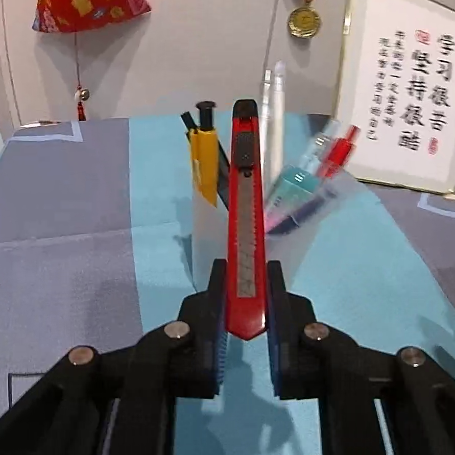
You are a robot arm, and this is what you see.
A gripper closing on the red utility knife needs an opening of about 14 mm.
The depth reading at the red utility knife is 116 mm.
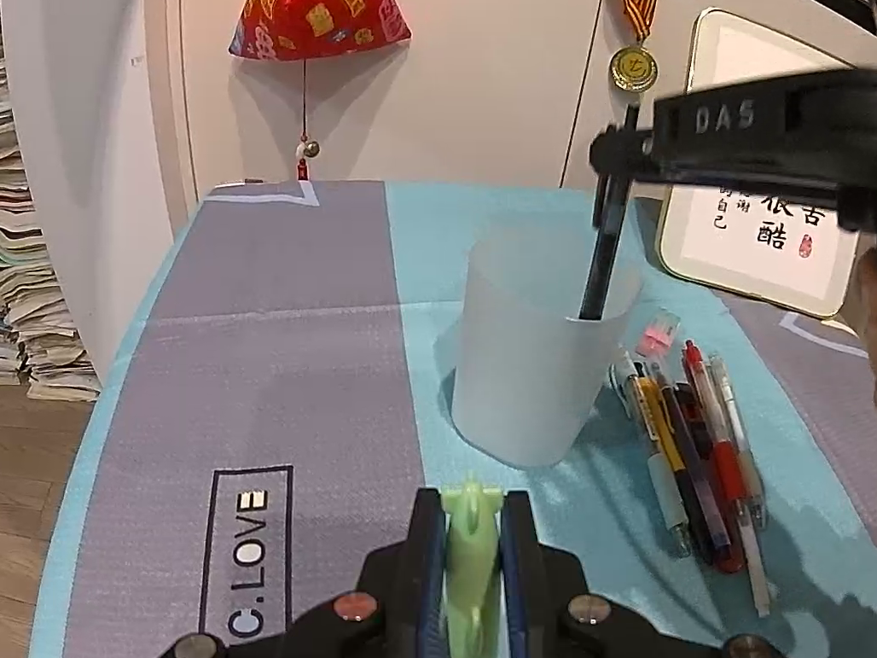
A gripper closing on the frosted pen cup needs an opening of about 63 mm.
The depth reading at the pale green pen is 119 mm.
